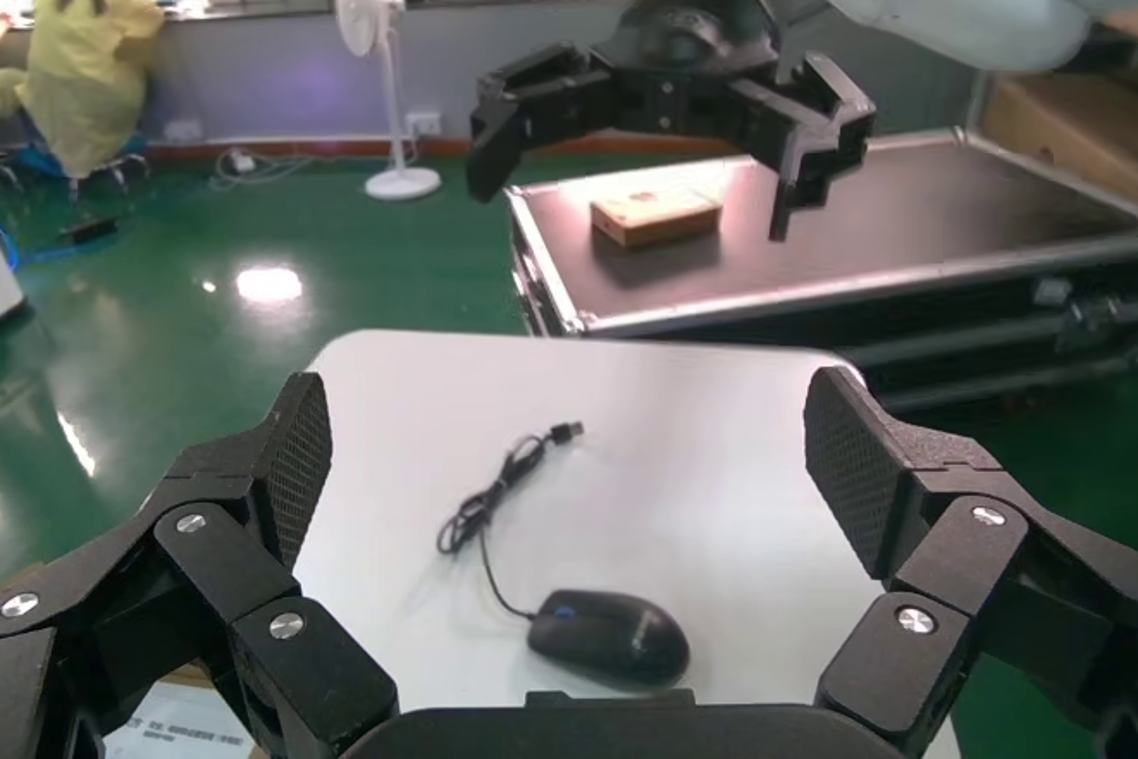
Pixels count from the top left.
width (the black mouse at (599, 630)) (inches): 2
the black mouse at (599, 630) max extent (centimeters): 11
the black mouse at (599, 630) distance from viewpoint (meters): 0.52
